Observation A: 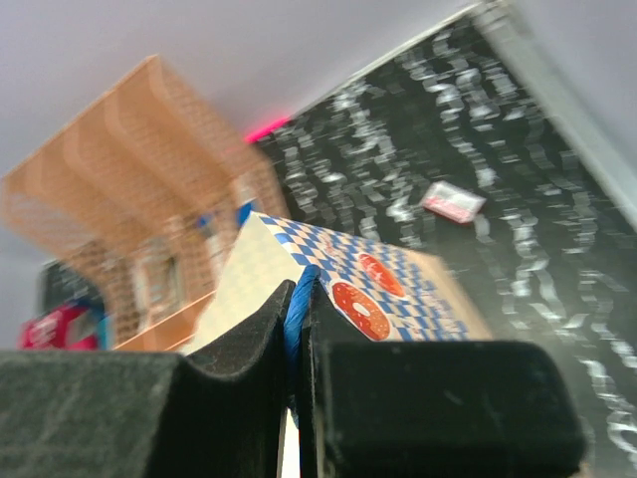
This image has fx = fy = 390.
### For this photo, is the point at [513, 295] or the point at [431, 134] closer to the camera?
The point at [513, 295]

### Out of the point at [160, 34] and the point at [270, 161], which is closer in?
The point at [160, 34]

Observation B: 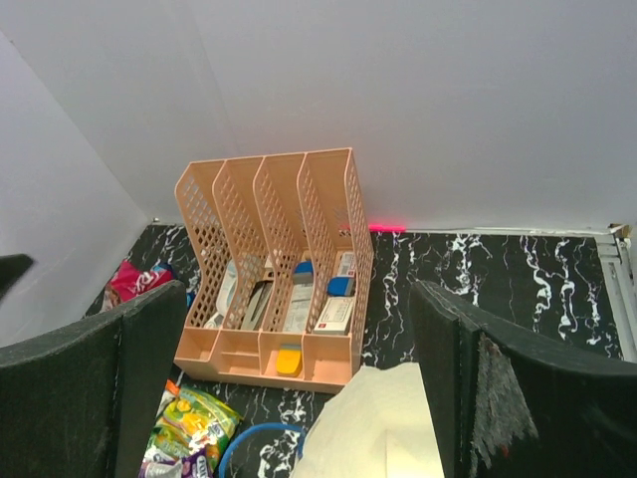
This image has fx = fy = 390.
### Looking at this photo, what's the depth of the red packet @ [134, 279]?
About 30.6 inches

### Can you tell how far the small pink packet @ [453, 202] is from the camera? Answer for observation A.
About 20.8 inches

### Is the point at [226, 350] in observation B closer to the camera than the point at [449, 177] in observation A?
No

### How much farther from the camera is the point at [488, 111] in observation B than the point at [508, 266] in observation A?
7.1 inches

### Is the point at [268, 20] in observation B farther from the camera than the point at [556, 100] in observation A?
Yes

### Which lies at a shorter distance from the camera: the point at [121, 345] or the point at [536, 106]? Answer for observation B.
The point at [121, 345]

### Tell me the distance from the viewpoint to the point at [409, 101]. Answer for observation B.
About 26.9 inches

